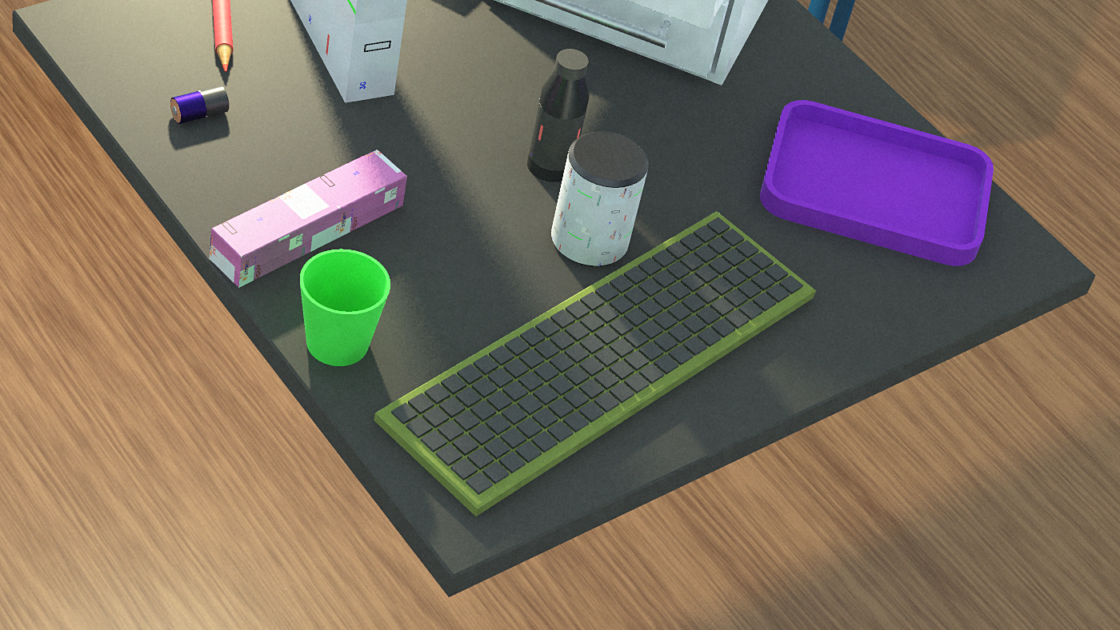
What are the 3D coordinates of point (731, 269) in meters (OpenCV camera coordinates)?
(0.161, -0.043, 2.062)

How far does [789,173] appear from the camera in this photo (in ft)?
7.17

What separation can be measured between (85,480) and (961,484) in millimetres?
1221

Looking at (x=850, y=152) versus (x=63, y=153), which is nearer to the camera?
(x=850, y=152)

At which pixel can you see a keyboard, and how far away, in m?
[592, 361], 1.947 m

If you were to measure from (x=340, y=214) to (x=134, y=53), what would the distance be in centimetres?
31.3

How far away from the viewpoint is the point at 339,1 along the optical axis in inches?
83.19

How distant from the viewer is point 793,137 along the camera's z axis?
2.23m

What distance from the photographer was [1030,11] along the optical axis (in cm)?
395.2

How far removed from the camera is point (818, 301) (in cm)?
207.1

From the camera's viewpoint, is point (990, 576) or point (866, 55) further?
point (866, 55)

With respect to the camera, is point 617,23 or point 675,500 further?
point 675,500

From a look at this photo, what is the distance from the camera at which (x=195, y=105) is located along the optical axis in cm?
208.8

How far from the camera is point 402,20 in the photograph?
6.917 feet

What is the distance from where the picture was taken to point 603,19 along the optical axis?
2.21 meters

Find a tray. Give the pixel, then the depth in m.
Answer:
(878, 182), 2.198 m

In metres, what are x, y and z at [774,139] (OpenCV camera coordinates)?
(0.214, -0.175, 2.188)

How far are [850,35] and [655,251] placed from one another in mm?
1854

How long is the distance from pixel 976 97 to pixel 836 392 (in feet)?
6.15
